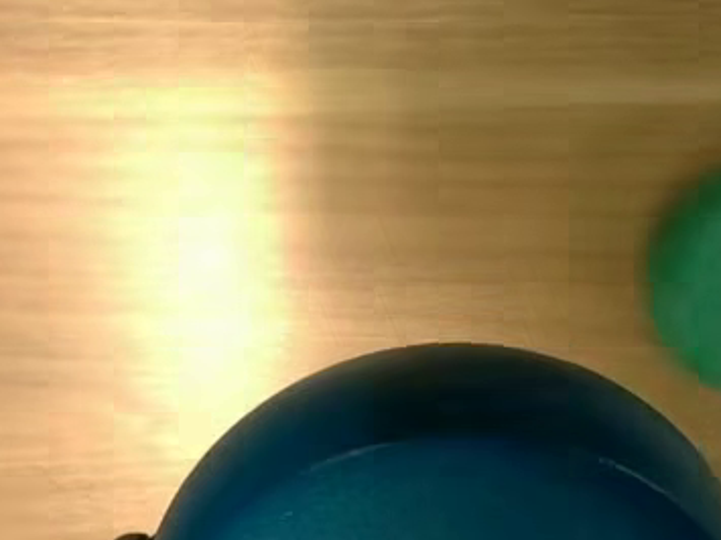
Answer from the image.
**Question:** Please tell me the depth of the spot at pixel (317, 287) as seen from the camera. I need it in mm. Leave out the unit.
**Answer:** 197

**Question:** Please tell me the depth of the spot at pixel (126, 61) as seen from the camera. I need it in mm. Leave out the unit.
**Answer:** 183

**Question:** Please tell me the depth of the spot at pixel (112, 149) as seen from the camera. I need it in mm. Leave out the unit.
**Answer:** 188

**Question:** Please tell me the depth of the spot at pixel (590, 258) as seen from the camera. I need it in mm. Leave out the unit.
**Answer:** 193

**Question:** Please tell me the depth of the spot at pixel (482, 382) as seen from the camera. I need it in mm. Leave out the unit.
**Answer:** 74

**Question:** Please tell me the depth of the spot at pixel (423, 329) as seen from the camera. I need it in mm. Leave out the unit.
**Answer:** 200

